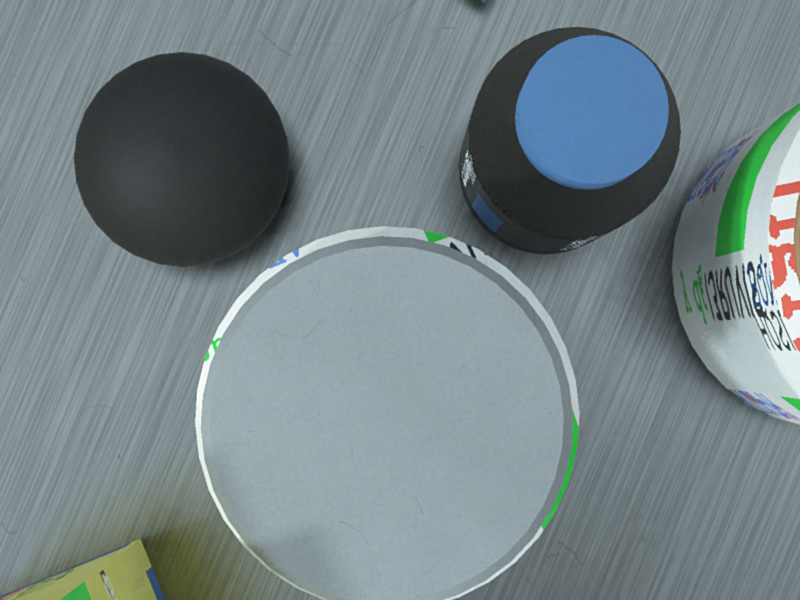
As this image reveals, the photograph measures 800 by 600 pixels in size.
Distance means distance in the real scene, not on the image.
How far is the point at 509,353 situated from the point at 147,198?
11.9cm

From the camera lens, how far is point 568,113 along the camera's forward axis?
34.6 cm

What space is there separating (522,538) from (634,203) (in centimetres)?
8.5

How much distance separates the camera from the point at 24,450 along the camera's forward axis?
0.46m

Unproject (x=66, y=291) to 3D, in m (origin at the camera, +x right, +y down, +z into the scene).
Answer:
(-0.089, -0.002, 0.459)

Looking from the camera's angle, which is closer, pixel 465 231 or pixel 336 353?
pixel 336 353

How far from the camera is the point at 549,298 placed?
46.0cm

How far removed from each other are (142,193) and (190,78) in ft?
0.10

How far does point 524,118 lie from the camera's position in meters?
0.35

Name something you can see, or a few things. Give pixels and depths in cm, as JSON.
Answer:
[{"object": "jar", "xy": [387, 417], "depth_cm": 33.0}]

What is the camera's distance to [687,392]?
1.506ft

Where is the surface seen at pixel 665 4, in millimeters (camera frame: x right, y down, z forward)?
(71, -79, 462)

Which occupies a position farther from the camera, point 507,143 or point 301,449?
point 507,143

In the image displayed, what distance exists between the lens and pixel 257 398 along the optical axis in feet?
1.08

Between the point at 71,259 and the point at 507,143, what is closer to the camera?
the point at 507,143

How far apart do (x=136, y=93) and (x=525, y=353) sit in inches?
5.27

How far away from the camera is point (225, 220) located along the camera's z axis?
0.42m

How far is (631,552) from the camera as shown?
0.46 metres
